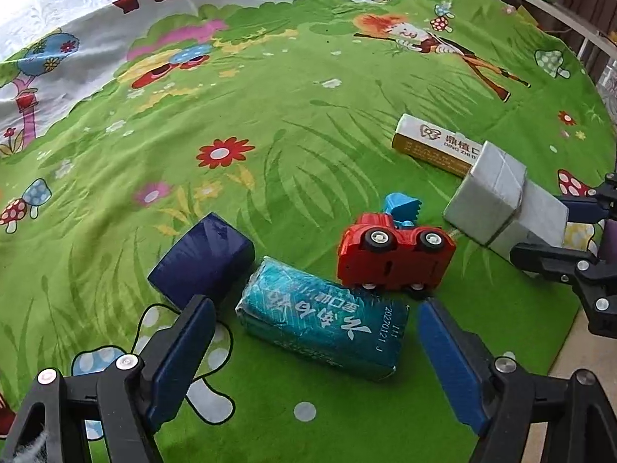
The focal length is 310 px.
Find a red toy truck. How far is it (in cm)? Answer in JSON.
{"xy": [394, 256], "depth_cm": 13.8}
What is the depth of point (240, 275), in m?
0.153
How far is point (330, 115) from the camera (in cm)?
24.3
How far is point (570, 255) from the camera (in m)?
0.123
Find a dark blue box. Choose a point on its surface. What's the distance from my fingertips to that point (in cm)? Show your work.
Where the fingertips would meet: at (314, 296), depth ≈ 13.1 cm
Dark blue box: at (202, 262), depth ≈ 13.7 cm
Ahead = object depth - fingertip depth = 13.7 - 13.1 = 0.6 cm
Right of the fingertips ≈ -5.2 cm
Down from the fingertips ≈ -1.3 cm
Straight-line distance = sqrt(ahead^2 + right^2 + down^2) = sqrt(0.6^2 + (-5.2)^2 + (-1.3)^2) = 5.4 cm
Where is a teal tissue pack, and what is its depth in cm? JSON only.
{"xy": [323, 322], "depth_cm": 11.9}
